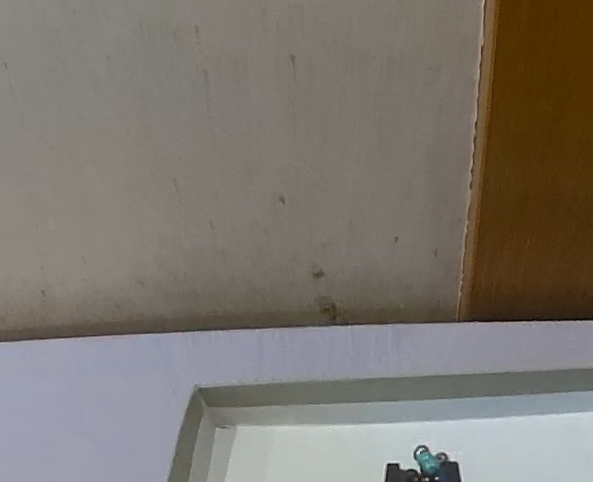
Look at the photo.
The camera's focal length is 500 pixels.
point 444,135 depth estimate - 229 millimetres
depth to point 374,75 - 218 millimetres
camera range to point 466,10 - 191 millimetres
